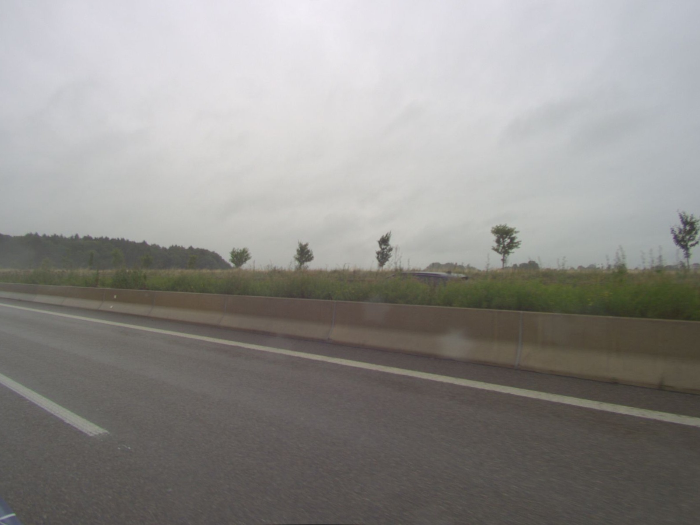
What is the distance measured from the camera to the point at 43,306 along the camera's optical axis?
56.7ft

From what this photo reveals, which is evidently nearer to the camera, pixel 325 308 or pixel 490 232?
pixel 325 308

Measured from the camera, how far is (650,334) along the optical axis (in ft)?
18.5

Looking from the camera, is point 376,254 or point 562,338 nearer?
point 562,338

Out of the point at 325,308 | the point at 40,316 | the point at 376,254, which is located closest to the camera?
the point at 325,308

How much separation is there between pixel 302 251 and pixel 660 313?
128 ft

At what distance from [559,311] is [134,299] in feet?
39.7

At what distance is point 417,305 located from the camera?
753cm

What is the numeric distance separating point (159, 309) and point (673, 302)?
1172 centimetres

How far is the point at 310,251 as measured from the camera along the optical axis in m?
43.6

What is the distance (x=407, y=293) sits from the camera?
808 centimetres

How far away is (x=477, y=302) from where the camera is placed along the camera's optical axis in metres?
7.28

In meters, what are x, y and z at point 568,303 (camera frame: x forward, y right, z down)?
(6.28, 2.99, 0.55)

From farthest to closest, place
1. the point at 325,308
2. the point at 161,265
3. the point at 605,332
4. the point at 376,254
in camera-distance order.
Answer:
the point at 376,254 → the point at 161,265 → the point at 325,308 → the point at 605,332

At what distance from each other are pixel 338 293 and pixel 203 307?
4.04 m

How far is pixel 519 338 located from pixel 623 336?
1.25 meters

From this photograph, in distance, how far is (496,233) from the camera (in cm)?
3154

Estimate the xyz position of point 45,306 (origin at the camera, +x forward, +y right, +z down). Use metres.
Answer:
(17.44, -12.81, 1.79)

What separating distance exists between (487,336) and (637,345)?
1.84 metres

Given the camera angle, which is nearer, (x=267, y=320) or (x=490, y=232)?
(x=267, y=320)

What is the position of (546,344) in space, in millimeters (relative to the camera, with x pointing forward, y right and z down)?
(6252, 2692, 1092)

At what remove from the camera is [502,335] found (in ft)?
21.8

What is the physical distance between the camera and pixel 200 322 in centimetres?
1097
